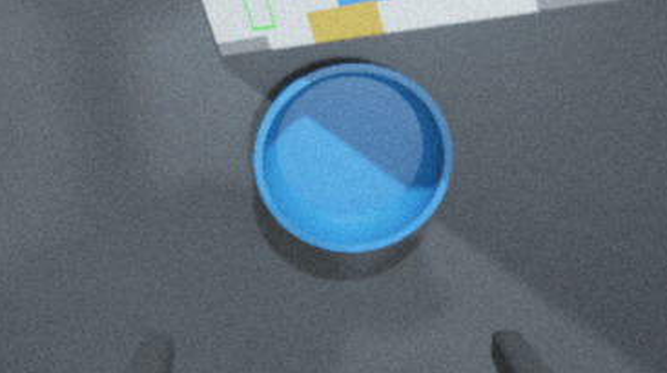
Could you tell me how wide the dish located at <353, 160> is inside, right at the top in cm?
4.7 centimeters

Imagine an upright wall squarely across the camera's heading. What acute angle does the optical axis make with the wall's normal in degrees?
69°

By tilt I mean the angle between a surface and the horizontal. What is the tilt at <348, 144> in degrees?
0°

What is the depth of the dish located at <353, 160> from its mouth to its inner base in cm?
1.1 centimeters

